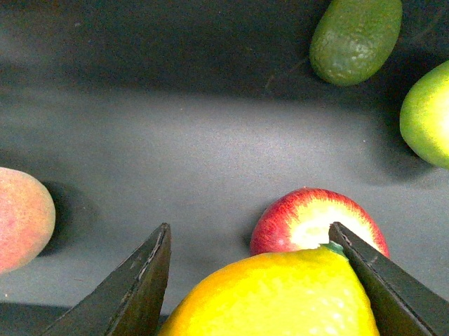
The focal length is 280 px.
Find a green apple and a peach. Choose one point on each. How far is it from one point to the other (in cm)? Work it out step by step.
Green apple: at (428, 113), depth ≈ 19.1 cm
Peach: at (21, 218), depth ≈ 17.9 cm
Offset across the image ≈ 28.1 cm
Depth offset = 19.1 − 17.9 = 1.2 cm
Straight-line distance = √(offset across the image² + depth offset²) = √(28.1² + 1.2²) = 28.1 cm
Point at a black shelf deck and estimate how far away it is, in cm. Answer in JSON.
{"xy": [176, 140], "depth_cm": 24.3}
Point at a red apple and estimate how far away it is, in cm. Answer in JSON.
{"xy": [309, 218], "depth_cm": 17.2}
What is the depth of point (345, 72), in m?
0.211
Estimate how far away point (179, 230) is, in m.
0.231
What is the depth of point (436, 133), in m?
0.189
